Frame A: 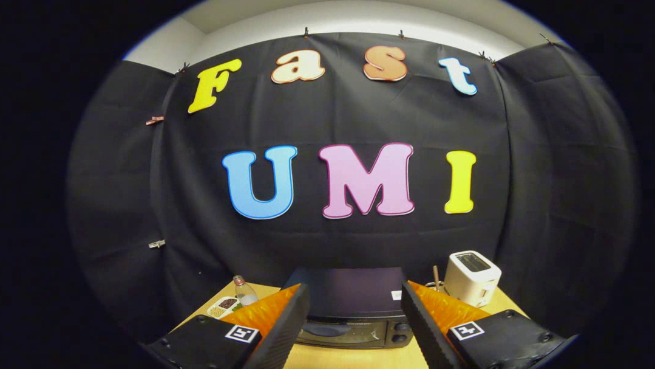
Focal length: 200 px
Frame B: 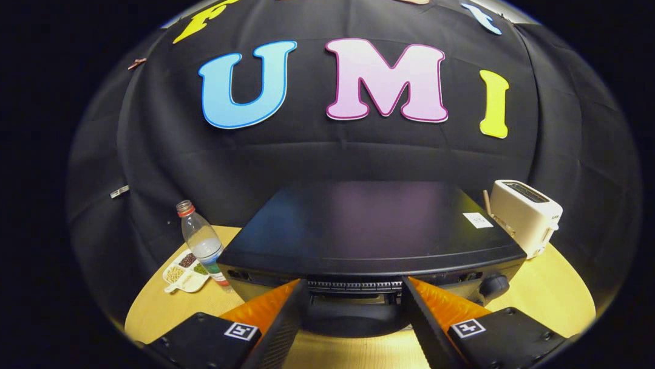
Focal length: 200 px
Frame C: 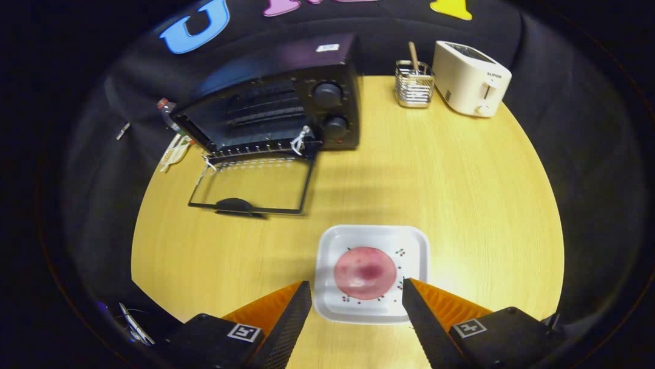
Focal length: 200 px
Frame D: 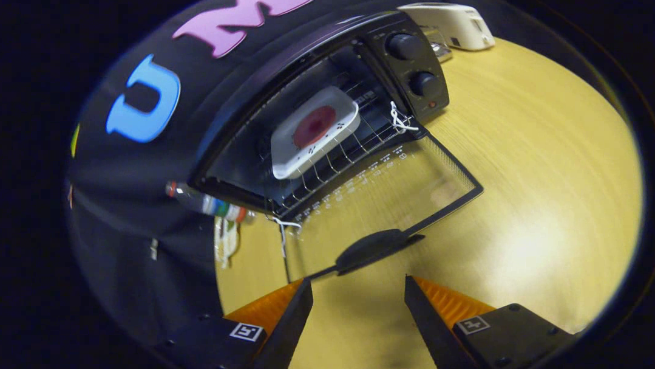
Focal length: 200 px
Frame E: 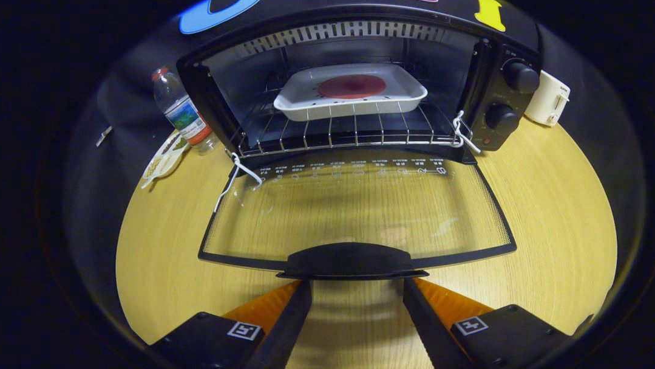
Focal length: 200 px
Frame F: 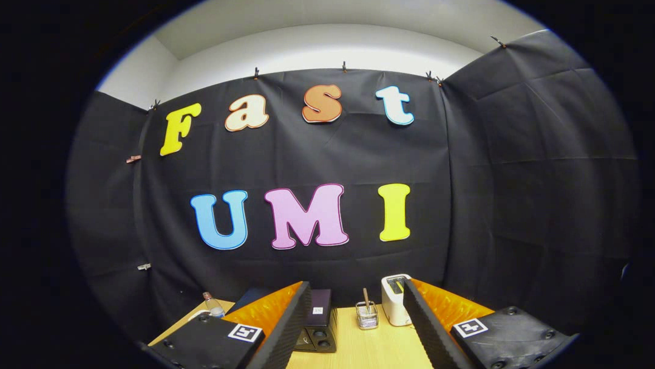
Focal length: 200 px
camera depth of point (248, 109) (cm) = 86.9
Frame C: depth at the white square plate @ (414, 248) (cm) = 24.9
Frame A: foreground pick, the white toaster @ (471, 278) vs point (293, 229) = white toaster @ (471, 278)
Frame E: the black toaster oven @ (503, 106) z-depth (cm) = 12.4
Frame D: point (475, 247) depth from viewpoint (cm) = 15.7
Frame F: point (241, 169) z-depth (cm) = 85.1
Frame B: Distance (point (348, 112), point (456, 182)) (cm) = 45.0
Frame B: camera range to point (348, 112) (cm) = 52.6
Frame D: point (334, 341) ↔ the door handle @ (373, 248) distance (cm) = 17.5
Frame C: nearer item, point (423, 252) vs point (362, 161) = point (423, 252)
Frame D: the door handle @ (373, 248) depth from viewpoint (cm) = 23.7
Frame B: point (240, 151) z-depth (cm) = 58.7
